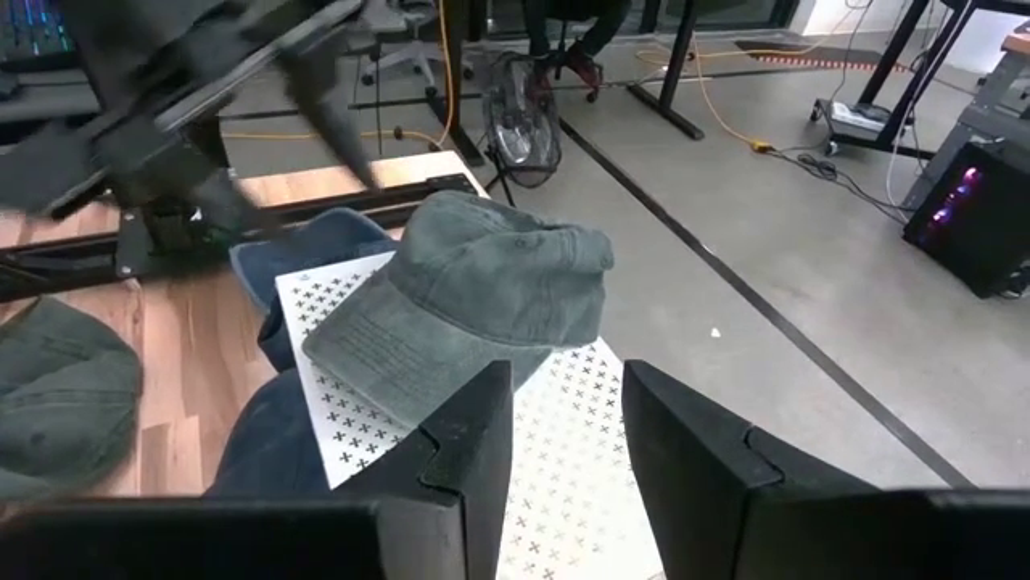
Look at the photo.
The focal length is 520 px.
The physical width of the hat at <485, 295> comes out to 17.6 centimetres.
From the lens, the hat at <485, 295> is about 36.2 centimetres away.
